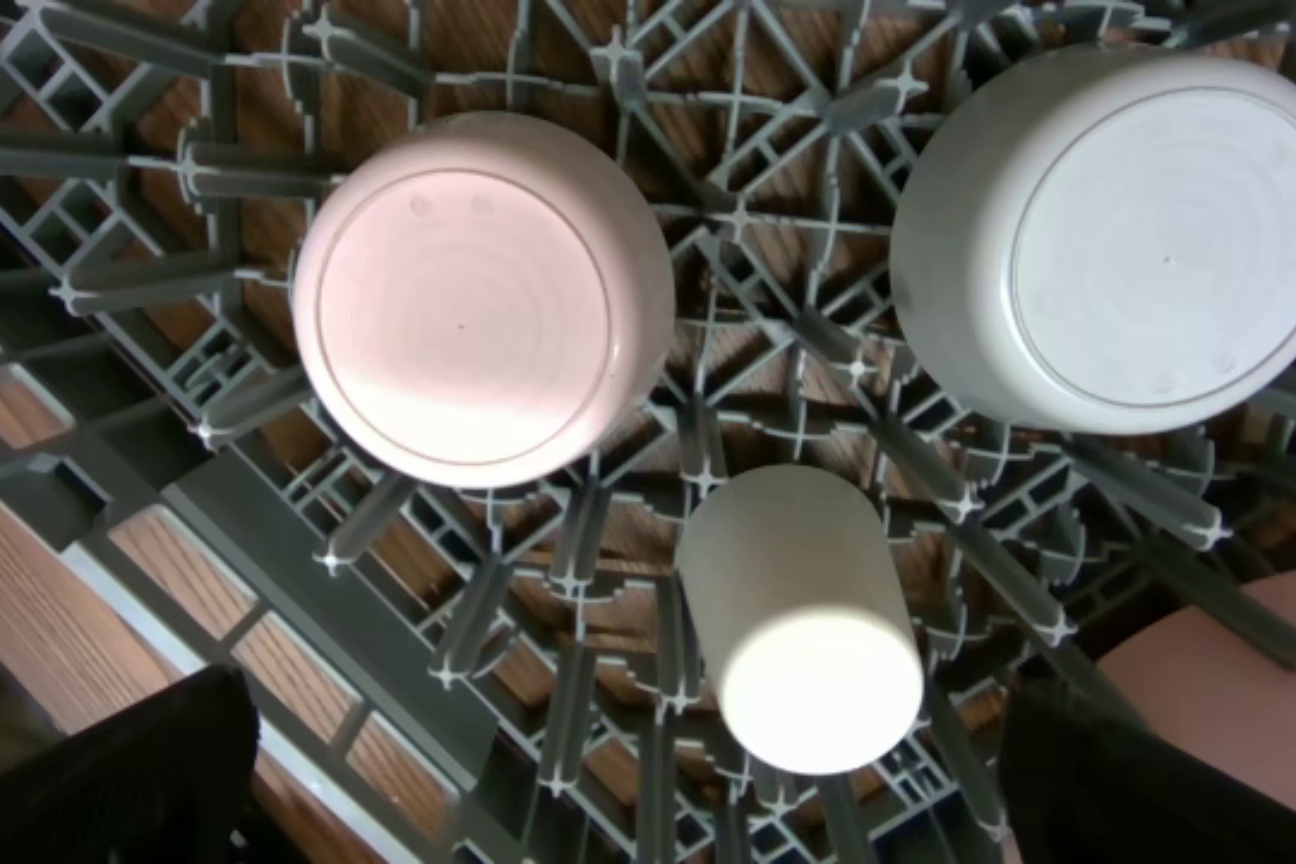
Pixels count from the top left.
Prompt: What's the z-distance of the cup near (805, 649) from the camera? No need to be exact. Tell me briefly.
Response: 21 cm.

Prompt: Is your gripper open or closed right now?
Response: My gripper looks open, with its two dark fingers far apart at the bottom corners of the view.

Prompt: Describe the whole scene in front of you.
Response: I'm looking down at a grey plastic rack with many upright prongs, like one from a dishwasher, resting on a wood-grain surface. A pink round container, a white one and a smaller cream-coloured cup sit upside down in it. Part of another pink item shows at the right edge.

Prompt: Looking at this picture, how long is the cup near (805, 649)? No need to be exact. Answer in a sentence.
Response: It's about 10 cm long.

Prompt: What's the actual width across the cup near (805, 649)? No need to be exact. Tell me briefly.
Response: 6 cm

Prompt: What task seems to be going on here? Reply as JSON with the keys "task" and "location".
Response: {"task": "loading or unloading dishes", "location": "dish rack"}

